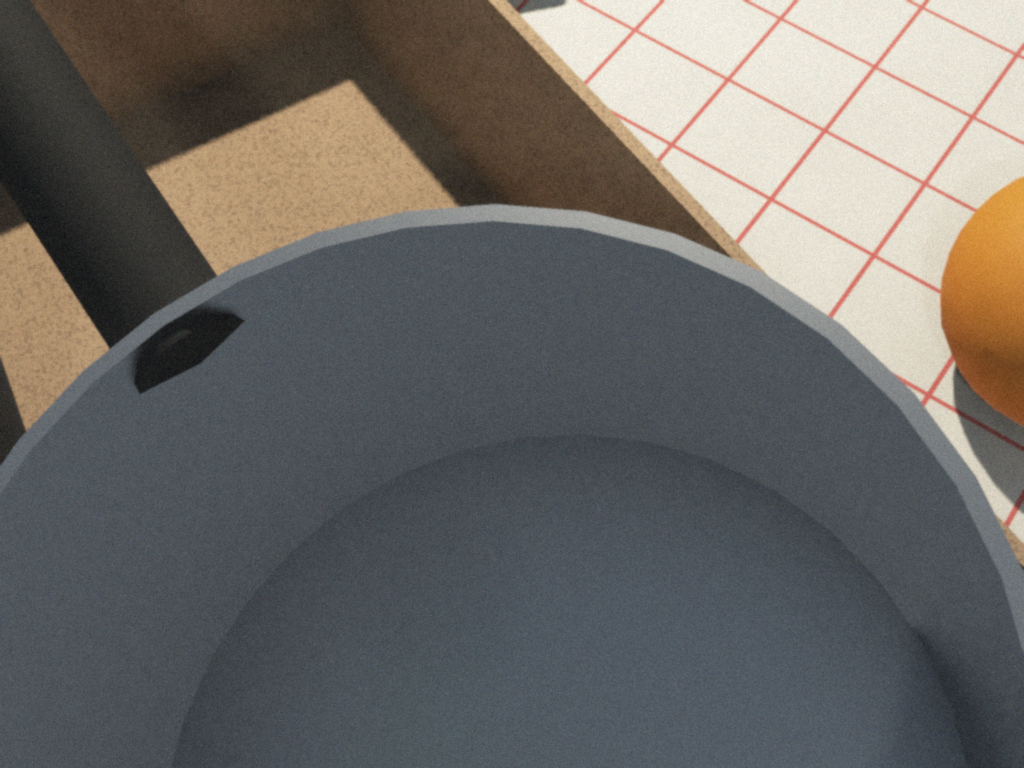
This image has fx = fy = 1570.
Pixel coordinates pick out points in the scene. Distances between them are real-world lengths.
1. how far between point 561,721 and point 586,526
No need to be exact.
4 cm
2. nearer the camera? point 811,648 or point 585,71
point 811,648
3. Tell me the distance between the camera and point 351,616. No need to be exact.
33 cm
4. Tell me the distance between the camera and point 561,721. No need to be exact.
31 cm
